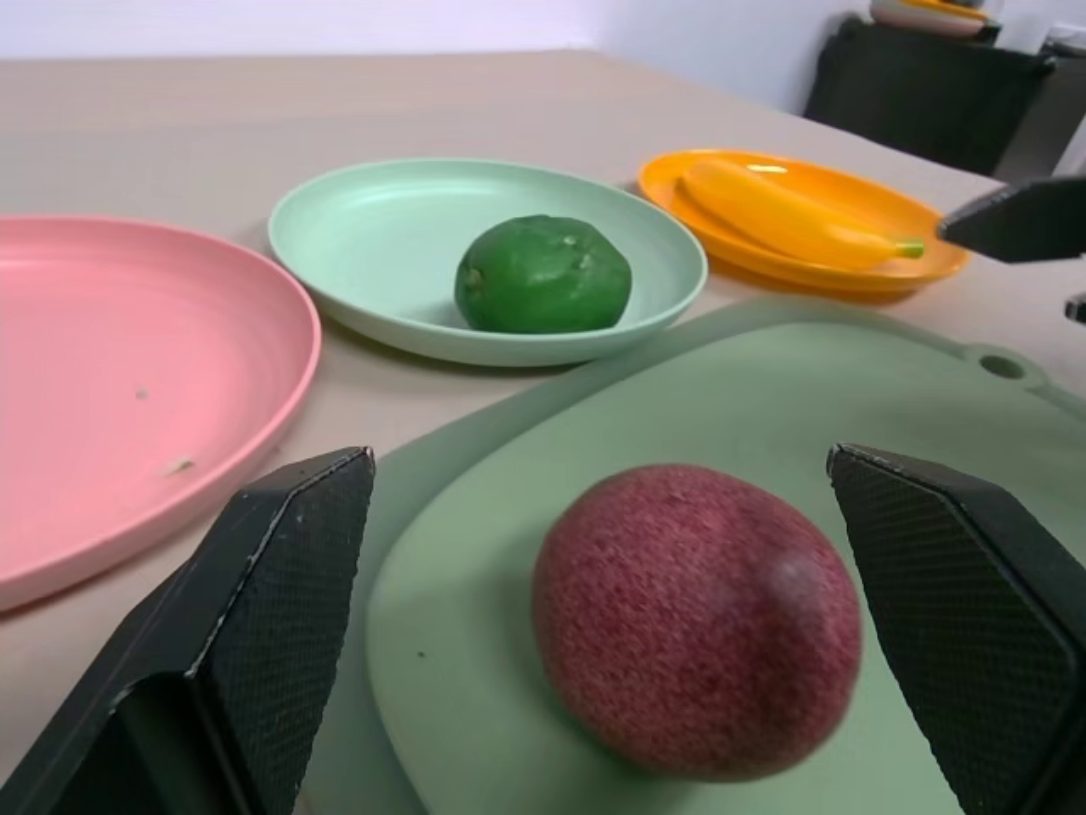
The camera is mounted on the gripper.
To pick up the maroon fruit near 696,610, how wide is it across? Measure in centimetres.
approx. 5.7 centimetres
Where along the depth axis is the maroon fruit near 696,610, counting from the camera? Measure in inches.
approx. 4.2 inches
